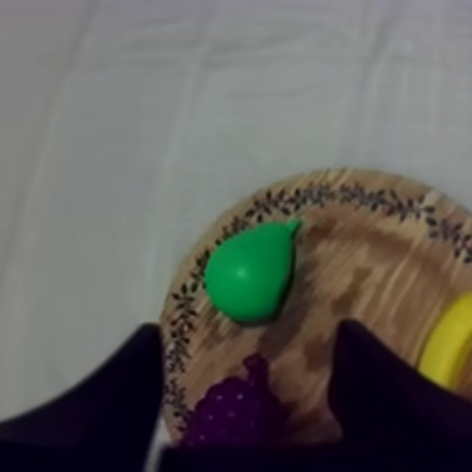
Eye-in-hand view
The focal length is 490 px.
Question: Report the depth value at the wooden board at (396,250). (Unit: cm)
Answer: around 38.3 cm

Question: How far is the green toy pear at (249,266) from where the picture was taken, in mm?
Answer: around 369 mm

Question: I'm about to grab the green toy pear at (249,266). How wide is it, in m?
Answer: around 0.067 m

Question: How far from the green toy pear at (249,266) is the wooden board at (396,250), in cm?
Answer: around 12.2 cm

